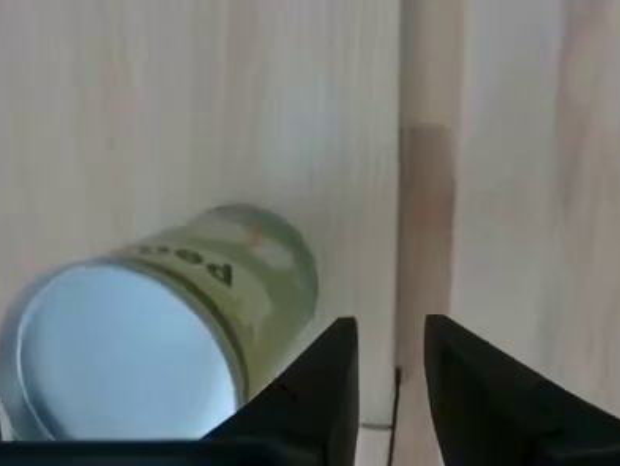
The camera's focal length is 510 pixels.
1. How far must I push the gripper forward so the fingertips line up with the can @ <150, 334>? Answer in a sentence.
Moving straight along its axis, the tool tip reaches the level of the can @ <150, 334> after 1.7 cm.
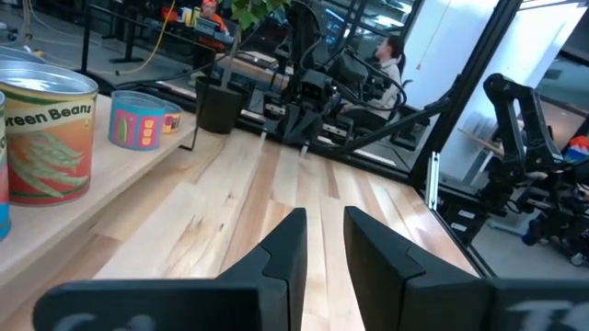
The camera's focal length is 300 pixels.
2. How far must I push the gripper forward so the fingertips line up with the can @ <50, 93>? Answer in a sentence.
Moving straight along its axis, the tool tip reaches the level of the can @ <50, 93> after 12.6 cm.
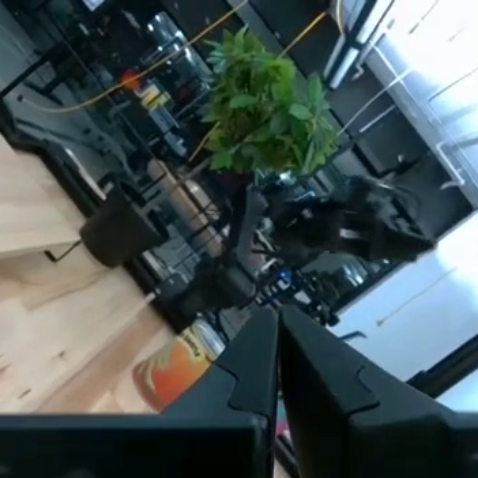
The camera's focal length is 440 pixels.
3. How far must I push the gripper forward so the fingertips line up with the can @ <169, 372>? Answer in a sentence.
Moving straight along its axis, the tool tip reaches the level of the can @ <169, 372> after 33.7 cm.
